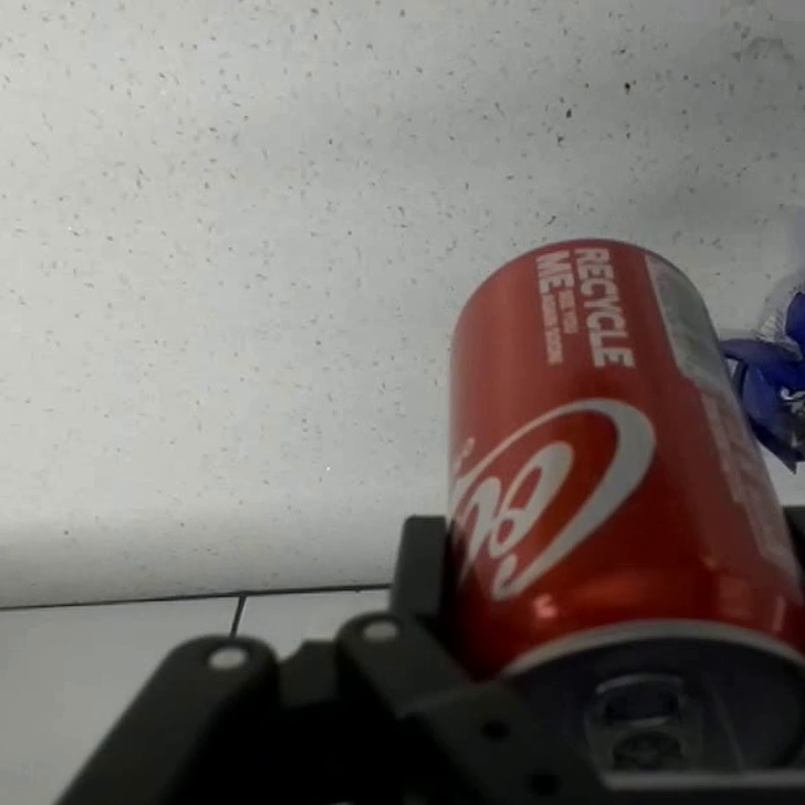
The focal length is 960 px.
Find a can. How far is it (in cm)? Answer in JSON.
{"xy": [632, 604], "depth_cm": 11.7}
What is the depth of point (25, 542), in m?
0.655
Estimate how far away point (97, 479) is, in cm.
61.3
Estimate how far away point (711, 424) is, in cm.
14.4
